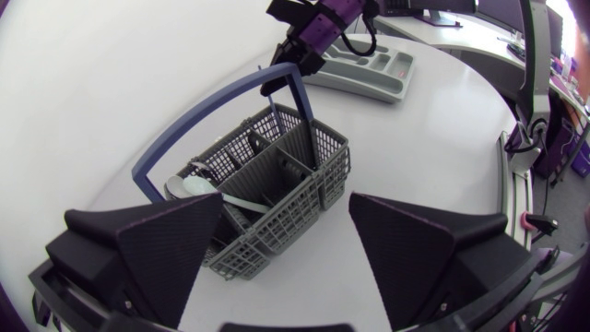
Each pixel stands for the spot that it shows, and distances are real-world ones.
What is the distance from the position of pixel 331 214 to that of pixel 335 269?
88 mm

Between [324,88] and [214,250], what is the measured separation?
47.4 cm

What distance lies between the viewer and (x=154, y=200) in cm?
17.8

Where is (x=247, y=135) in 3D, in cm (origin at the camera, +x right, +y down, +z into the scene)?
(-6.1, -2.4, 32.2)

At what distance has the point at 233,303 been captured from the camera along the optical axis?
23.8 cm

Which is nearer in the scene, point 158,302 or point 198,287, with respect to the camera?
point 158,302

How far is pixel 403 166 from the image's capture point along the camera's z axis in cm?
33.3

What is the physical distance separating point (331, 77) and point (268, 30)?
1.752ft

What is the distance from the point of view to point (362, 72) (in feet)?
1.675

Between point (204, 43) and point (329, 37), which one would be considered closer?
point (329, 37)

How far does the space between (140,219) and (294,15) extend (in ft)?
0.855

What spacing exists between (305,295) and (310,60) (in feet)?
0.966

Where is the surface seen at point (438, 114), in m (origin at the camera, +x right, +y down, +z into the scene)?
(0.359, -0.085, 0.394)

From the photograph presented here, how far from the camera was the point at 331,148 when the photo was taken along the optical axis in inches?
11.42

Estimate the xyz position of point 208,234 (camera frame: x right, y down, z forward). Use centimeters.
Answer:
(-3.6, 3.9, 8.6)

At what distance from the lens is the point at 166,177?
17.58 inches

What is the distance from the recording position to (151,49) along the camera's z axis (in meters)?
0.494

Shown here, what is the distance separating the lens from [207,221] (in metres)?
0.086

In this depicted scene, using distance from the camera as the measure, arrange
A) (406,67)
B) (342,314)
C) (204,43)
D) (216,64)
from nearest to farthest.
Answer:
(342,314)
(406,67)
(204,43)
(216,64)

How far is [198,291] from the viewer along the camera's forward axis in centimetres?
25.5

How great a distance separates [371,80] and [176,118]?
617 mm

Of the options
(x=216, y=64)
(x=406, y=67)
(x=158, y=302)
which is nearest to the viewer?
(x=158, y=302)
